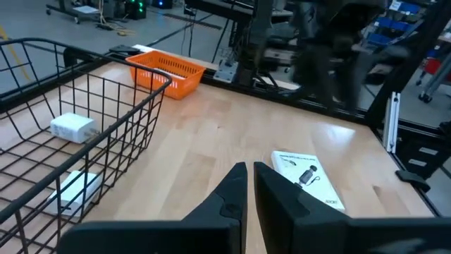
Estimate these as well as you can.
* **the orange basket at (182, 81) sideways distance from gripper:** 10.4 cm to the left
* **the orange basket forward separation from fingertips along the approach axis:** 37.5 cm
